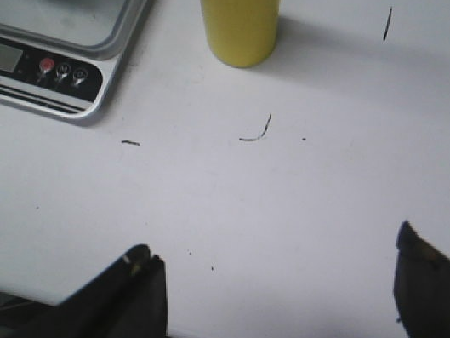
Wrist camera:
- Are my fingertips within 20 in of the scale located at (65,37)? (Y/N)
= Y.
